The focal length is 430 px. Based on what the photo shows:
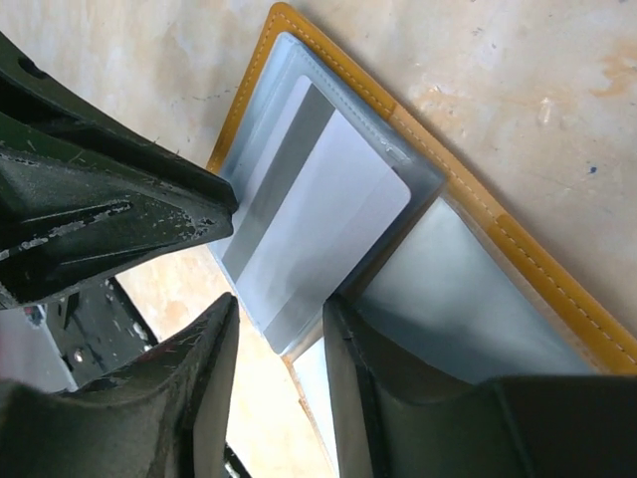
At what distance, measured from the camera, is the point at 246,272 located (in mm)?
171

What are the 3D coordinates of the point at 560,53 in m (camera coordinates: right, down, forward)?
(0.056, -0.043, 0.102)

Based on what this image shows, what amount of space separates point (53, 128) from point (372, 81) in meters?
0.104

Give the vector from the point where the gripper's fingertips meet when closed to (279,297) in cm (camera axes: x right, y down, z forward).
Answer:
(-0.2, 0.0, 0.9)

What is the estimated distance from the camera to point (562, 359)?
10.0cm

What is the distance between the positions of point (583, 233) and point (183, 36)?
0.593 ft

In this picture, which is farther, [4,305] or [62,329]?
[62,329]

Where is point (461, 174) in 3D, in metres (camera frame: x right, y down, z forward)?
(0.038, -0.017, 0.117)

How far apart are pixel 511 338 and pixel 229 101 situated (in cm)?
13.9

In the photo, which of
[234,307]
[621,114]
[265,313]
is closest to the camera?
[621,114]

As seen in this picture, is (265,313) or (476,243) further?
(265,313)

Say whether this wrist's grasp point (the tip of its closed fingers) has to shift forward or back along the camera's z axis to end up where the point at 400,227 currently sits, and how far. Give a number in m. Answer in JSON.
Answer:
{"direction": "back", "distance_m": 0.025}

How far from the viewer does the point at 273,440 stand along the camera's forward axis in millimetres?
188

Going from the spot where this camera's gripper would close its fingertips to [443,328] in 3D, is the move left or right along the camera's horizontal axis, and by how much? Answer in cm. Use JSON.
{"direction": "right", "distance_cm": 4.6}

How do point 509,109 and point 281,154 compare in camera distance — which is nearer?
point 509,109

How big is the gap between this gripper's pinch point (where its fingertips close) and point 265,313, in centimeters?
1.9

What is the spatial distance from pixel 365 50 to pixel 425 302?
7.9cm

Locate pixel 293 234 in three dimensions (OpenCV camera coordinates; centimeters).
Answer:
(-0.9, -0.2, 14.9)

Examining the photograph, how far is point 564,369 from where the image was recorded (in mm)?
100

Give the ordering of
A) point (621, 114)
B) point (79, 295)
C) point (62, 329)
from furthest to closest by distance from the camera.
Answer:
point (62, 329) > point (79, 295) > point (621, 114)

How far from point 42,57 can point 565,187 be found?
0.369 meters

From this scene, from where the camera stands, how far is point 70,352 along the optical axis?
32.9cm

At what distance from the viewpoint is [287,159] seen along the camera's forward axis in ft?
0.484

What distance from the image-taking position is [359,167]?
12.5 cm

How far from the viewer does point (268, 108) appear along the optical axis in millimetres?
154

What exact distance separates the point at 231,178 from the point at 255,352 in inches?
3.01

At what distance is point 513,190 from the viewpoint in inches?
4.41
